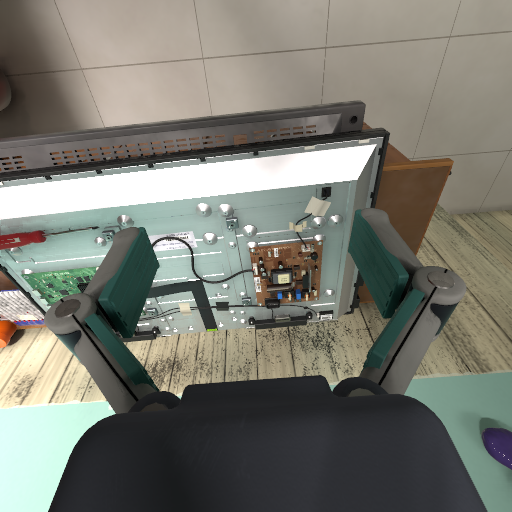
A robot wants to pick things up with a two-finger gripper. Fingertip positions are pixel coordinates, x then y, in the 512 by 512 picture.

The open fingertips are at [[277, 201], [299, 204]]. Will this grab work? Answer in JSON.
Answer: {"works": false, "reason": "misses"}

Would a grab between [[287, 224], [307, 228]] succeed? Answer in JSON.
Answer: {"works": true}

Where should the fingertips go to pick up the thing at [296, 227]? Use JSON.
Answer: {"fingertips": [[287, 224], [308, 226]]}

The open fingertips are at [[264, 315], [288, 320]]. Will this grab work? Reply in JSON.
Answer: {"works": false, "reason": "finger_hits_object"}

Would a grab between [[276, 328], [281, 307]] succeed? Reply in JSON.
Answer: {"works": true}

